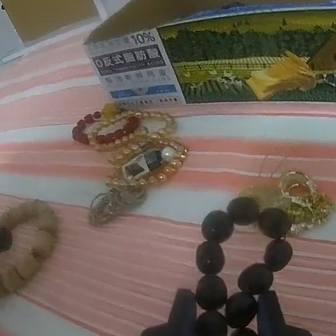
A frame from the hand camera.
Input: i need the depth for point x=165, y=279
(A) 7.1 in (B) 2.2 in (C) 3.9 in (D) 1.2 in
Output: A
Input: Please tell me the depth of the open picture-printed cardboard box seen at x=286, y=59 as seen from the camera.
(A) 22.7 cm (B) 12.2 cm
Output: A
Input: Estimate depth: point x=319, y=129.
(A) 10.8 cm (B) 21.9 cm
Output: B
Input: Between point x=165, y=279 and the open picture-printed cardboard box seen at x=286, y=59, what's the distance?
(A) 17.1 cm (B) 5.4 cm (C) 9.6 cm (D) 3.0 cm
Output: A
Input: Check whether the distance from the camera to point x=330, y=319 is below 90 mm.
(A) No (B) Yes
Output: A
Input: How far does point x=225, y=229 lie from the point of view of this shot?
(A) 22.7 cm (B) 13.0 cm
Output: B
